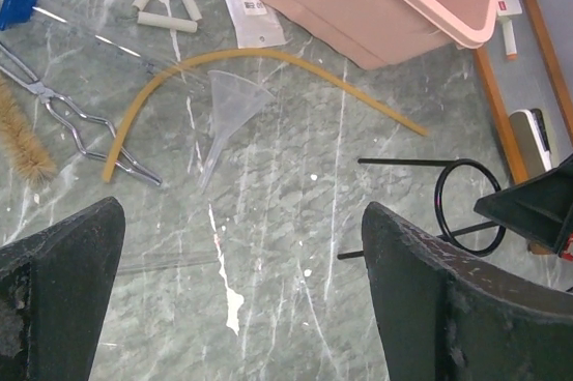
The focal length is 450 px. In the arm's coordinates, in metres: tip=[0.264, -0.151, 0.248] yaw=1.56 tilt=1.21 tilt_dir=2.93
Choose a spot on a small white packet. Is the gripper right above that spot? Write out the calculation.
Small white packet: at (253, 16)
Going straight down, the gripper lands at: (111, 247)
Gap right in the image: about 0.116 m
Gap up in the image: about 0.237 m
Image right, in the arm's axes = (cos(yaw), sin(yaw)) = (cos(1.56), sin(1.56)) = (0.011, 1.000)
Image up, in the arm's axes = (-sin(yaw), cos(yaw)) = (-1.000, 0.011)
Move = gap right * image right + gap up * image up = 0.116 * (0.011, 1.000) + 0.237 * (-1.000, 0.011) = (-0.236, 0.119) m
New position = tip + move = (0.264, -0.151) + (-0.236, 0.119) = (0.028, -0.032) m
Distance to move = sqrt((-0.236)^2 + 0.119^2) = 0.264 m
Lined up (within 0.02 m)? 0.264 >= 0.02, so no
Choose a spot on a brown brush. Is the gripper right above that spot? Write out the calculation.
Brown brush: at (33, 164)
Going straight down, the gripper lands at: (111, 247)
Gap right in the image: about -0.064 m
Gap up in the image: about 0.055 m
Image right, in the arm's axes = (cos(yaw), sin(yaw)) = (cos(1.56), sin(1.56)) = (0.011, 1.000)
Image up, in the arm's axes = (-sin(yaw), cos(yaw)) = (-1.000, 0.011)
Move = gap right * image right + gap up * image up = -0.064 * (0.011, 1.000) + 0.055 * (-1.000, 0.011) = (-0.056, -0.063) m
New position = tip + move = (0.264, -0.151) + (-0.056, -0.063) = (0.208, -0.214) m
Distance to move = sqrt((-0.056)^2 + (-0.063)^2) = 0.084 m
Lined up (within 0.02 m)? 0.084 >= 0.02, so no
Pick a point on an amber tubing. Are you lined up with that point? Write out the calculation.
Amber tubing: at (253, 52)
Going straight down, the gripper lands at: (111, 247)
Gap right in the image: about 0.117 m
Gap up in the image: about 0.196 m
Image right, in the arm's axes = (cos(yaw), sin(yaw)) = (cos(1.56), sin(1.56)) = (0.011, 1.000)
Image up, in the arm's axes = (-sin(yaw), cos(yaw)) = (-1.000, 0.011)
Move = gap right * image right + gap up * image up = 0.117 * (0.011, 1.000) + 0.196 * (-1.000, 0.011) = (-0.195, 0.119) m
New position = tip + move = (0.264, -0.151) + (-0.195, 0.119) = (0.069, -0.032) m
Distance to move = sqrt((-0.195)^2 + 0.119^2) = 0.228 m
Lined up (within 0.02 m)? 0.228 >= 0.02, so no
